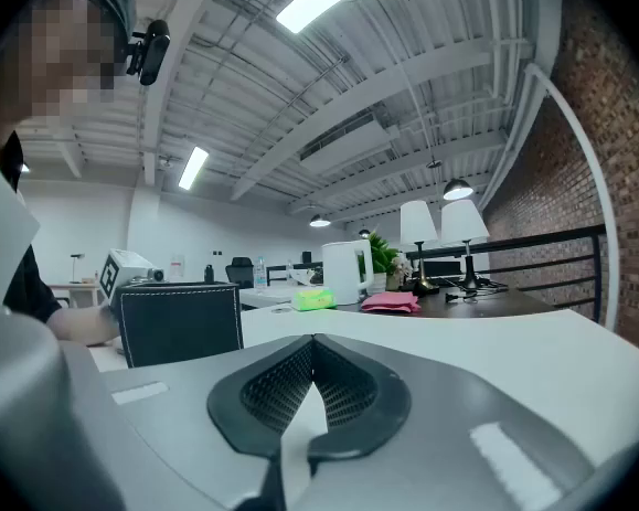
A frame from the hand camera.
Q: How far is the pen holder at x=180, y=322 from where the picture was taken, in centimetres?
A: Roughly 14.9 cm.
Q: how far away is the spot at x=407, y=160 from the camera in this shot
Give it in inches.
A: Roughly 110.9 in.
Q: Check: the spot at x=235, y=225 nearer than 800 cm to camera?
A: Yes.
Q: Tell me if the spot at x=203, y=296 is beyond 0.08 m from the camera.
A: Yes.
